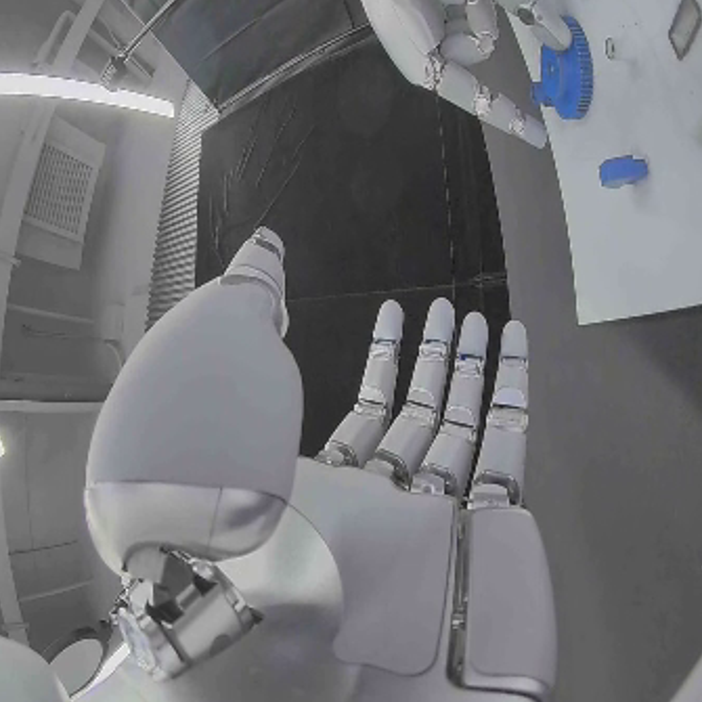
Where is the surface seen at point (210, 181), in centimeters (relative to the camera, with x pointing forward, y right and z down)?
(114.3, -66.5, -64.7)

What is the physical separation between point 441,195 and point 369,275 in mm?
286

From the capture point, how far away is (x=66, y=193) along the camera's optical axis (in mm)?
1244

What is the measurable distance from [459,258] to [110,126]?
2.540 m

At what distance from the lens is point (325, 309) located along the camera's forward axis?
0.927m

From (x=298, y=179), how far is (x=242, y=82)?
0.613 m

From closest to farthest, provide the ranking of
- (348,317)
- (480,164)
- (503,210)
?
1. (503,210)
2. (480,164)
3. (348,317)

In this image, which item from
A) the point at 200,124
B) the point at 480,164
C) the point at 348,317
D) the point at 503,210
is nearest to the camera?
the point at 503,210

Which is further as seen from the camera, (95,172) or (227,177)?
(95,172)

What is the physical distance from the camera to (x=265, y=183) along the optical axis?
1.005m

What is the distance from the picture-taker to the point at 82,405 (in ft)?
4.537

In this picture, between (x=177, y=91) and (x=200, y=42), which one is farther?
(x=177, y=91)

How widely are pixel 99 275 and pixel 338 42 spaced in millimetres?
2233

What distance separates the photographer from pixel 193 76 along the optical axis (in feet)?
3.133

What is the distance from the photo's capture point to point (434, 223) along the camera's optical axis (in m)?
0.768

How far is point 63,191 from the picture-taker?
1224mm

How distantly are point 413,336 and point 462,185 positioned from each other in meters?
0.370

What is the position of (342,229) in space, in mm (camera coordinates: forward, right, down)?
(886, -23, -315)

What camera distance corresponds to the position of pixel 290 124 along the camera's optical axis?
947mm

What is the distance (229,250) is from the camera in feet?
3.547

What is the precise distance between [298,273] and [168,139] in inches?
53.45

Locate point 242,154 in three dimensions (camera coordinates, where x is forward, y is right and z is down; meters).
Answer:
(1.052, -0.465, -0.689)

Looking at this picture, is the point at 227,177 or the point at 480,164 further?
the point at 227,177
